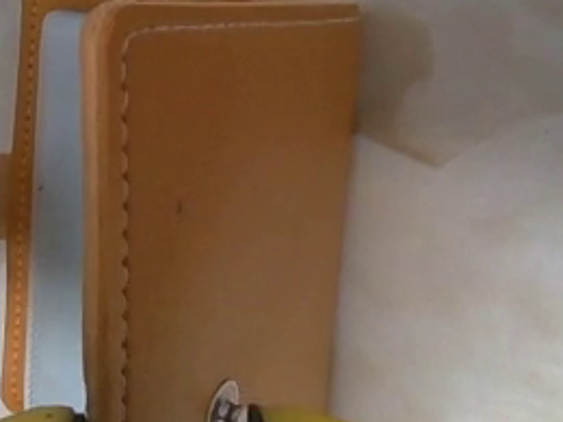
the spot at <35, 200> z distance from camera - 7.6 in.
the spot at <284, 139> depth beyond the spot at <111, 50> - 1.7 in.
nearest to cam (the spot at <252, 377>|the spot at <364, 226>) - The spot at <252, 377>.
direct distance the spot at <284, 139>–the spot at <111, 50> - 1.8 in.
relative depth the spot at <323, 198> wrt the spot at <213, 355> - 1.3 in.
